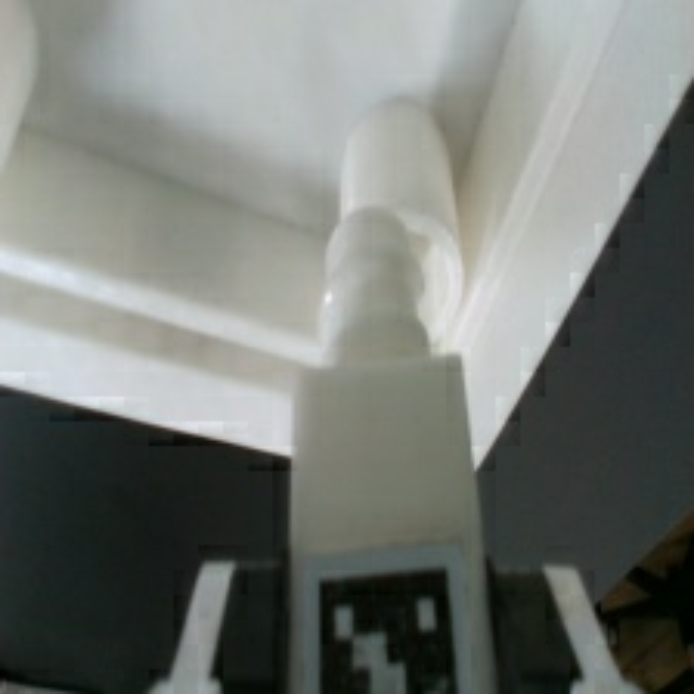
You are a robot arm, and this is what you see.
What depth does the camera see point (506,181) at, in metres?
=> I'd say 0.119 metres.
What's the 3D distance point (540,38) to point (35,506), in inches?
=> Best guess: 9.7 inches.
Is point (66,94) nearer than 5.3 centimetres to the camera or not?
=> No.
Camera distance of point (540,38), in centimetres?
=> I'd estimate 10.9 centimetres.
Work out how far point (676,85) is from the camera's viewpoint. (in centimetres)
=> About 10.0 centimetres.
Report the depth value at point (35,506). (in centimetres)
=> Somewhere near 23.6 centimetres.
